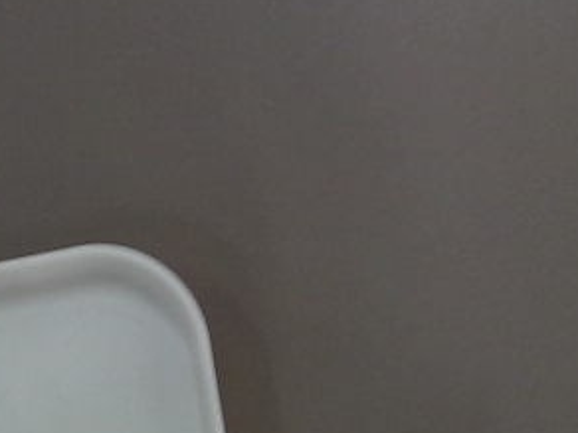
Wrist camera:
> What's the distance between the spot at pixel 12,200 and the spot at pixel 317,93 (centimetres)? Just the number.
10.1
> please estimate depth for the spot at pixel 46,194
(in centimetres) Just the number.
28.5
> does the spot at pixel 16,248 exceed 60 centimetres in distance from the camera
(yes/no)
No.
